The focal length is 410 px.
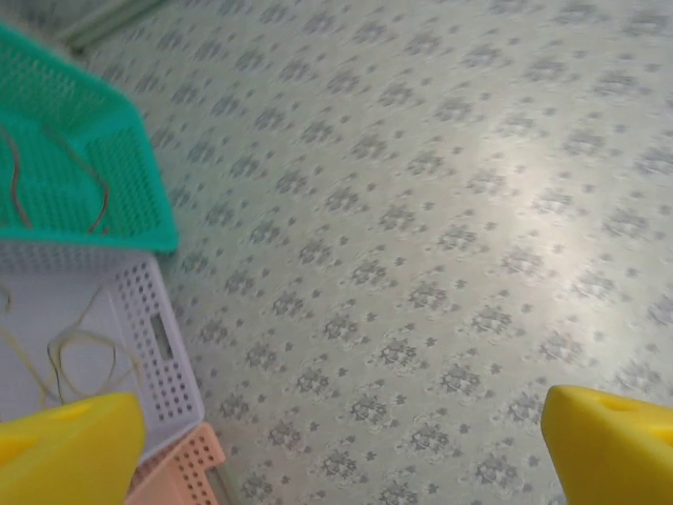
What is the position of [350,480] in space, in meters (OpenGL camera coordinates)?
(0.017, -0.308, -0.553)

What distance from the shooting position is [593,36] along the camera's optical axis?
54.3cm

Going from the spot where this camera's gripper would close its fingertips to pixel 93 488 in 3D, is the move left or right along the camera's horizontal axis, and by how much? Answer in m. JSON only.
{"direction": "left", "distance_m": 0.047}

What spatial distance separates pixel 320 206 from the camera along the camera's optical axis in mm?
614

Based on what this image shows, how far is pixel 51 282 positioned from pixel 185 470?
12.12 inches

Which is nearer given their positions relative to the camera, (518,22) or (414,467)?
(414,467)

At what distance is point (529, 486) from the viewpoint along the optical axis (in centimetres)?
49.7

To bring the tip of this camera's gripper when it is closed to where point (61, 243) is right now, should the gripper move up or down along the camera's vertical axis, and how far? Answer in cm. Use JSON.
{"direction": "up", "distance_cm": 4.5}

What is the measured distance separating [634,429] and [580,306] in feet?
1.665

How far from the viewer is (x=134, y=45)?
2.466ft

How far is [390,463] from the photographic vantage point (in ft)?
1.780

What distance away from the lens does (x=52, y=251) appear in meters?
0.451

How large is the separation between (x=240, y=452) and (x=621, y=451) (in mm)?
620

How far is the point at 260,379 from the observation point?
0.605 metres

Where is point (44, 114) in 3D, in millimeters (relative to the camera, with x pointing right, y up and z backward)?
(-413, 195, -572)

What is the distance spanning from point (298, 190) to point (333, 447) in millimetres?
373

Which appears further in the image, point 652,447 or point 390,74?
point 390,74

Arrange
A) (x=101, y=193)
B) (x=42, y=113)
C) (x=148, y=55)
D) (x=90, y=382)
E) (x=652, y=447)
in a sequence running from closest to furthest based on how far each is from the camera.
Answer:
(x=652, y=447) → (x=90, y=382) → (x=42, y=113) → (x=101, y=193) → (x=148, y=55)

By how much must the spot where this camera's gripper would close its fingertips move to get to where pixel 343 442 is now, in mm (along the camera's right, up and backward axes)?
(6, -225, -469)

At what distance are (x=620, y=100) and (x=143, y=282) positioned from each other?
2.257ft

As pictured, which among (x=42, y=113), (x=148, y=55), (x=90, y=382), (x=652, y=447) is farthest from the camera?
(x=148, y=55)

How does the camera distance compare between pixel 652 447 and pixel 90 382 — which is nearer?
pixel 652 447

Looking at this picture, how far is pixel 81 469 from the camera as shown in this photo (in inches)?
2.91

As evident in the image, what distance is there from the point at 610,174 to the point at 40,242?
0.656 metres

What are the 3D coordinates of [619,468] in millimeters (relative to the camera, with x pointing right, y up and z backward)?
(49, -37, -70)

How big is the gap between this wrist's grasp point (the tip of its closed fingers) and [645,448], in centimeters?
5.6

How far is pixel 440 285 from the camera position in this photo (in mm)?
555
